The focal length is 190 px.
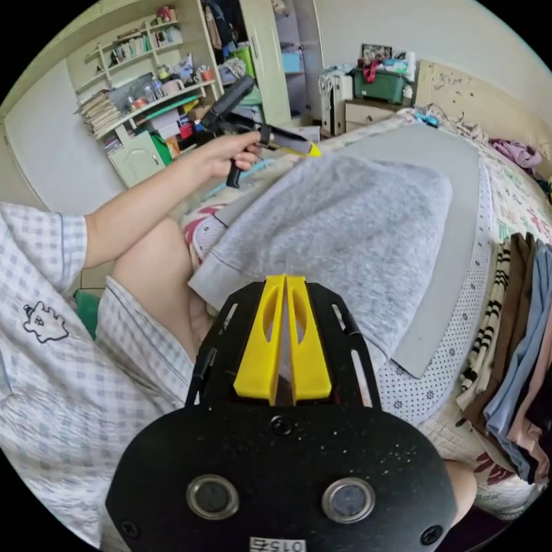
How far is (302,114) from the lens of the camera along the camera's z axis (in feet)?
7.195

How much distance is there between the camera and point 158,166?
4.837 feet

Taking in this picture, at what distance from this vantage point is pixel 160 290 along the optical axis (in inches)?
11.47

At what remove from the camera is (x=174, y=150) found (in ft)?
5.484

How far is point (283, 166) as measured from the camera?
1.286 ft

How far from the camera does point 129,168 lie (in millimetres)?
1276

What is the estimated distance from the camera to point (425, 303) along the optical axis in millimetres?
176
